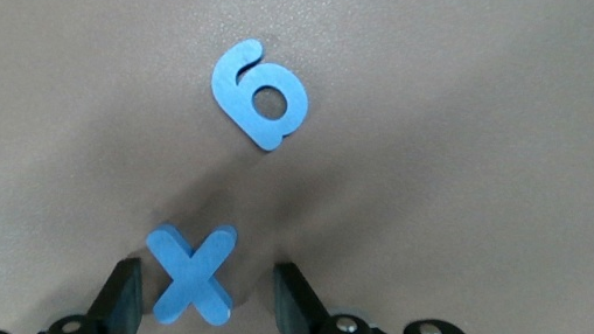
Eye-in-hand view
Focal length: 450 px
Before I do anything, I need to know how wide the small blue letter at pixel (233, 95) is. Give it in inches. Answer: About 0.9 in.
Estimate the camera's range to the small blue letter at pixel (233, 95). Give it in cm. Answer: About 14.2 cm.
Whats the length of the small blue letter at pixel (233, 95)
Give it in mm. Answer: About 32 mm.
